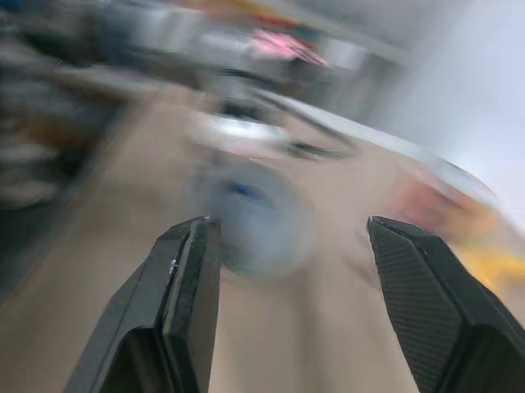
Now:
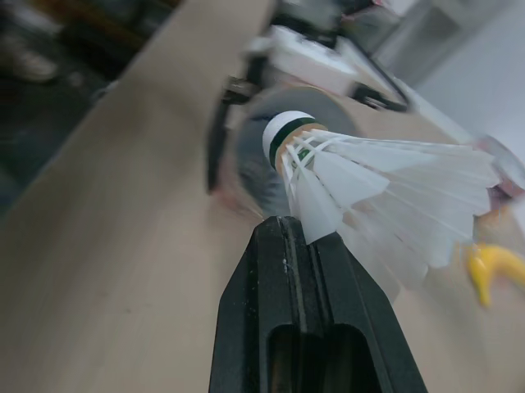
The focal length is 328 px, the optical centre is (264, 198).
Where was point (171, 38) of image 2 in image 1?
[141, 132]
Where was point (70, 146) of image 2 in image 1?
[59, 246]
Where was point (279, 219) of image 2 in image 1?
on the gripper
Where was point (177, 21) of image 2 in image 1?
[144, 117]
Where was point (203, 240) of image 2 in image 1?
hidden
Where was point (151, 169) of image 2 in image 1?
[136, 250]
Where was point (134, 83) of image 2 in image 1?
[112, 177]
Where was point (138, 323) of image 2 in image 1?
out of view
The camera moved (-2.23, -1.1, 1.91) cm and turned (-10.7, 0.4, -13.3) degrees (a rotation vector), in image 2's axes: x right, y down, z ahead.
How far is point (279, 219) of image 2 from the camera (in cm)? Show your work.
Match in image 1: it moves with the camera, so can't triangulate
Depth ≈ 8.0 cm
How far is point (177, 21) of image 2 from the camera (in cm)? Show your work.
Match in image 1: (144, 117)
Lens distortion: small
Corrected for the turn = (144, 117) rotated by (10.7, -0.4, 13.3) degrees = (163, 20)
Disparity in x = 163 − 177 = -14 px
Pixels from centre = 163 − 264 = -101 px
Depth = (focal length × move right − pixels from centre × move ahead) / disparity = (328 × (-2.23) − (-101) × 1.91) / (-14) = (-731.44 − (-192.91)) / (-14) = -538.53 / (-14) = 38.5 cm
